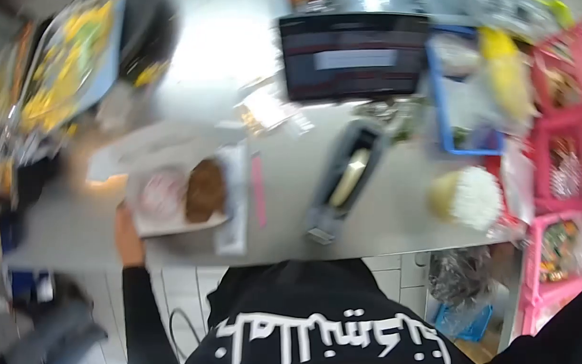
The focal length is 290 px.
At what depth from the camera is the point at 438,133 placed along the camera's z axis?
0.50 m

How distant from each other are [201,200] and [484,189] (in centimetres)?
48.7

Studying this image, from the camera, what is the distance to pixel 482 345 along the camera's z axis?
1.04m

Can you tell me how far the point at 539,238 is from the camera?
44.1 cm

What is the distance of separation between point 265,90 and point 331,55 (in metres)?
0.14

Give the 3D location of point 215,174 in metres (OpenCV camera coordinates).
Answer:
(-0.133, -0.014, 0.508)

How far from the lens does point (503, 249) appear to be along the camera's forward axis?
40.04 inches

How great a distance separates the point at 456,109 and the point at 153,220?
0.58 metres

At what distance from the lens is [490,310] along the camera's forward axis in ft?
3.49

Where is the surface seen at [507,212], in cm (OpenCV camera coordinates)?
(42.5, 4.6, 46.1)

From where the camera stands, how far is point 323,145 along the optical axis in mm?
515

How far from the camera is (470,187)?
41.3cm

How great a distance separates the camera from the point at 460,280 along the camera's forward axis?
1036 mm

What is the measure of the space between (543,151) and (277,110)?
1.848 feet

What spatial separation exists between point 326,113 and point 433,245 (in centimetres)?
54.0

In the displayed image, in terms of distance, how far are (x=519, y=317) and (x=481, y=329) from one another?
784 millimetres

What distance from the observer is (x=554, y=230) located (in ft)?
1.47

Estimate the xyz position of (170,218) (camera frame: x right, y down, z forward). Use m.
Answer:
(-0.218, 0.060, 0.495)
